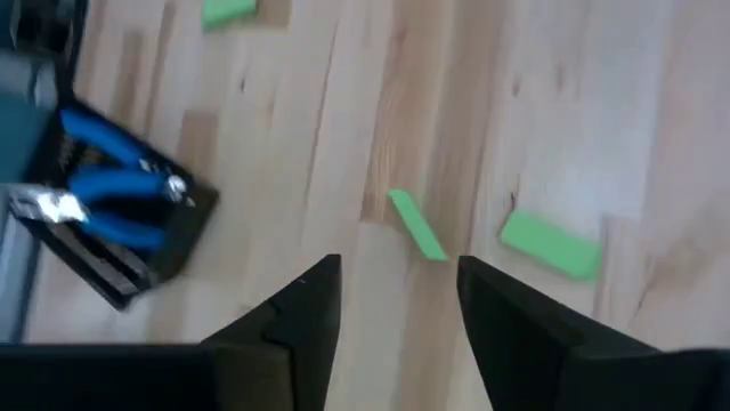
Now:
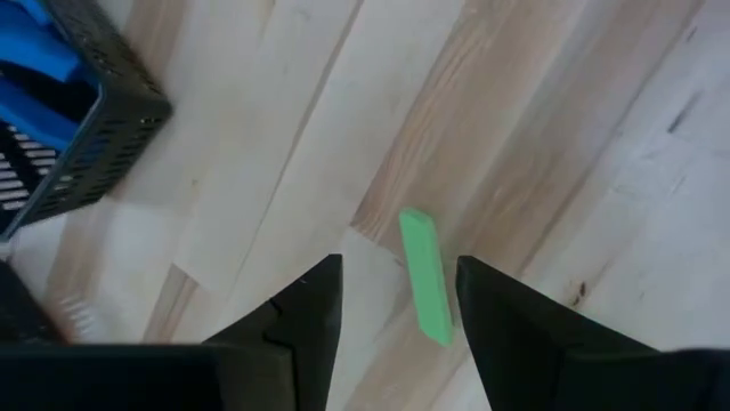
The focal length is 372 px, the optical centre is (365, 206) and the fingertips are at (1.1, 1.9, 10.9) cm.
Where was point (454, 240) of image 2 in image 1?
[427, 201]
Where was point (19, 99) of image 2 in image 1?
[119, 221]
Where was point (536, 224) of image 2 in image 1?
[471, 163]
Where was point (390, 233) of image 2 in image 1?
[387, 213]
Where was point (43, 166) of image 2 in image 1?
[136, 264]
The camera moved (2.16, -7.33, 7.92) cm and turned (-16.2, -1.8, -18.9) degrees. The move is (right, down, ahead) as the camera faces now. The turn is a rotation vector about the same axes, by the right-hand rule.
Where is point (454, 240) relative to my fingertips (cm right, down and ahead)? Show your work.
Match in image 1: (427, 201)
Lens distortion: small
Without the rotation = (427, 201) rotated by (16.2, 1.8, 18.9) degrees = (457, 118)
Disparity in y = 118 - 240 = -122 px
Pixels from centre = 118 - 206 = -88 px
Depth = (focal length * move down - pixels from centre * move ahead) / disparity = (372 * (-7.33) - (-88) * 7.92) / (-122) = (-2726.76 - (-696.96)) / (-122) = -2029.8 / (-122) = 16.6 cm
Right of the camera = (x - centre x) * depth / focal length = (454 - 365) * 16.6 / 372 = 4.0 cm
Down from the camera = (y - centre y) * depth / focal length = (240 - 206) * 16.6 / 372 = 1.5 cm
Offset = (right, down, depth) - fingertips = (4.0, 1.5, 16.6) - (1.1, 1.9, 10.9) = (2.9, -0.4, 5.7) cm
Would closing now pinch that exact spot? no
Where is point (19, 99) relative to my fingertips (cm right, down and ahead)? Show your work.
Match in image 1: (119, 221)
Lens distortion: small
Without the rotation = (119, 221) rotated by (16.2, 1.8, 18.9) degrees = (148, 33)
Disparity in x = 148 - 19 = 129 px
Pixels from centre = 148 - 365 = -217 px
Depth = (focal length * move right - pixels from centre * move ahead) / disparity = (372 * 2.16 - (-217) * 7.92) / 129 = (803.52 - (-1718.64)) / 129 = 2522.16 / 129 = 19.6 cm
Right of the camera: about -18.4 cm
Down from the camera: about -5.7 cm
Offset = (right, down, depth) - fingertips = (-18.4, -5.7, 19.6) - (1.1, 1.9, 10.9) = (-19.5, -7.6, 8.7) cm
Would closing now pinch that exact spot? no
